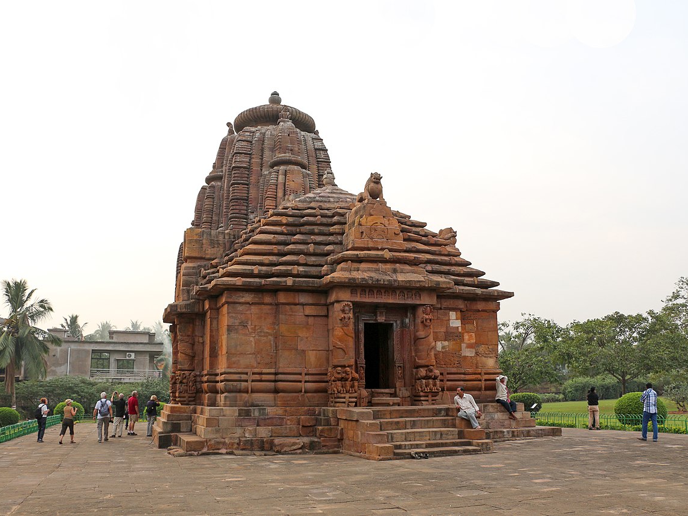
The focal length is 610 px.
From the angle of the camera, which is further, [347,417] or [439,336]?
[439,336]

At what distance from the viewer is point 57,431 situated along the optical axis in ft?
81.5

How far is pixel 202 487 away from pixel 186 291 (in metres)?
10.2

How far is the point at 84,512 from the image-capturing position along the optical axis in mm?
7501

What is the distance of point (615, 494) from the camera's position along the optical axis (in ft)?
26.2

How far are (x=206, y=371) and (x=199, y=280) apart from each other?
391cm

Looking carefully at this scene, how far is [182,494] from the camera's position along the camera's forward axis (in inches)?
337

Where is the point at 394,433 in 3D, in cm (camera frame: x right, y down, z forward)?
(104, 365, 1270)

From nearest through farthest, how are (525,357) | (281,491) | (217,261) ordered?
(281,491) → (217,261) → (525,357)

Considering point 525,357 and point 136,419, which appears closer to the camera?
point 136,419

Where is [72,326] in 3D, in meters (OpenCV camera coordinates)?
(-30.51, 7.71, 68.58)

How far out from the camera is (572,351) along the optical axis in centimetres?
3552

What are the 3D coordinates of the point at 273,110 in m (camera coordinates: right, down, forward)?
(-3.46, -7.27, 30.18)

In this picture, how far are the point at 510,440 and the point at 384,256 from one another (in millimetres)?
5607

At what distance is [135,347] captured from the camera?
157 ft

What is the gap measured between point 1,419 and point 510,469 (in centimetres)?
2223

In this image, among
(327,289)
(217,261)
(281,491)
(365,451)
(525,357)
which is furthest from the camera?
(525,357)

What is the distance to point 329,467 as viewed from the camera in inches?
441

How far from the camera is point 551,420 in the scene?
25.0 meters

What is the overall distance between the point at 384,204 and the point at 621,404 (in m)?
11.6

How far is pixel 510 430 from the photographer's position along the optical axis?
1576cm

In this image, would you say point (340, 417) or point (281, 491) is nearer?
point (281, 491)

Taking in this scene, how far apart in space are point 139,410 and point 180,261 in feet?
39.0
